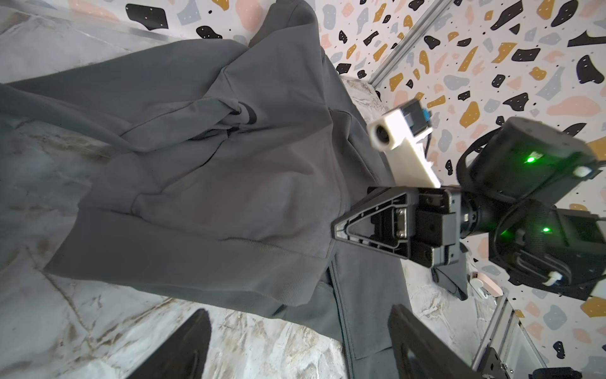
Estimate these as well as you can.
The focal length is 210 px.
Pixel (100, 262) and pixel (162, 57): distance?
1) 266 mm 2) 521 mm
1
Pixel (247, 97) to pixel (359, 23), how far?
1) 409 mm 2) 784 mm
1
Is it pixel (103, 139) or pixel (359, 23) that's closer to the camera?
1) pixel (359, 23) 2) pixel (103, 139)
2
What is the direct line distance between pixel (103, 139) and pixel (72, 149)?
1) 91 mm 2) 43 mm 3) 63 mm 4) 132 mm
3
